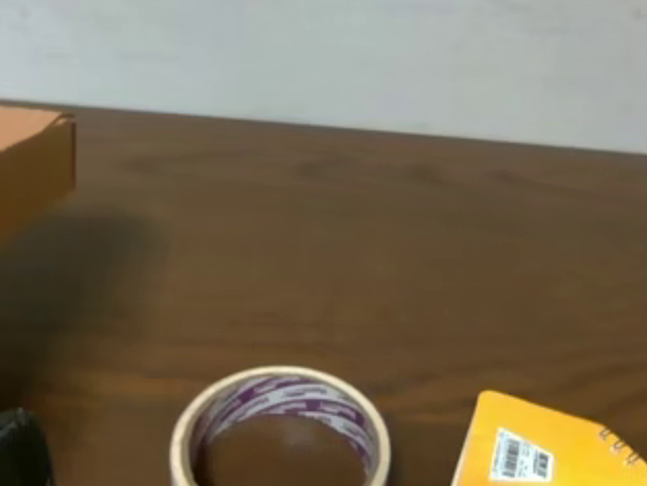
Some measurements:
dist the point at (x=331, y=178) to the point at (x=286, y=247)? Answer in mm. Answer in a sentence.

From the point at (x=331, y=178) to the point at (x=286, y=247) it is 106 millimetres.

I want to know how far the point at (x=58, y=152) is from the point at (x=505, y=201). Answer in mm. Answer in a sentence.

The actual distance between the point at (x=58, y=152) and the point at (x=505, y=201) is close to 332 millimetres.

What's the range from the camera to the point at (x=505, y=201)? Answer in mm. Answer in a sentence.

The point at (x=505, y=201) lies at roughly 522 millimetres from the camera.

